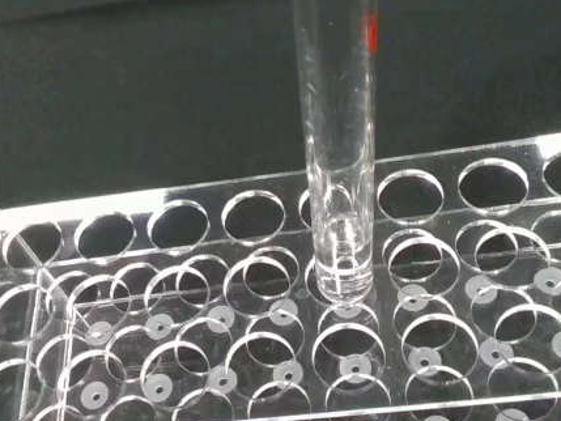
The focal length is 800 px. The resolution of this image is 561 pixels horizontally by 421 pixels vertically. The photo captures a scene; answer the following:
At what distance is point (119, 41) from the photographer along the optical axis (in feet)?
1.33

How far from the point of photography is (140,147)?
14.27 inches

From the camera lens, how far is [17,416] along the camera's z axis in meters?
0.24

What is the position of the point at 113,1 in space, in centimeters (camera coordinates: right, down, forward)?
(-8.9, -11.2, 42.3)

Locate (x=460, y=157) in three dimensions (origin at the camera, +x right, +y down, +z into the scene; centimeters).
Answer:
(5.5, -1.6, 24.8)

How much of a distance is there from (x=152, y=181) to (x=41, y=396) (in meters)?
0.12

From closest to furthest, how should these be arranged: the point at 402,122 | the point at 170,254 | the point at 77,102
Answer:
the point at 170,254
the point at 402,122
the point at 77,102

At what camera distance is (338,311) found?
0.813 ft

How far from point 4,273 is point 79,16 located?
0.21 m

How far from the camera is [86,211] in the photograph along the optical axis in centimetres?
25.6

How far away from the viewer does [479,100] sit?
1.143 feet

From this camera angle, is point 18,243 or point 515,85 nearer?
point 18,243

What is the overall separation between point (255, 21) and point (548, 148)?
193mm

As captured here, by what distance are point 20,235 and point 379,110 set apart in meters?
0.17

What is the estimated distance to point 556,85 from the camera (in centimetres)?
34.7

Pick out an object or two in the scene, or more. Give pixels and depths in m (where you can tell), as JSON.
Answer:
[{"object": "black cloth", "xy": [9, 79], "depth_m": 0.402}, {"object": "test tube", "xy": [336, 119]}, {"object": "clear rack", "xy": [336, 341]}]

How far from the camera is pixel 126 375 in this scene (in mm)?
282

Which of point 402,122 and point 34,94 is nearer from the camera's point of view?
point 402,122
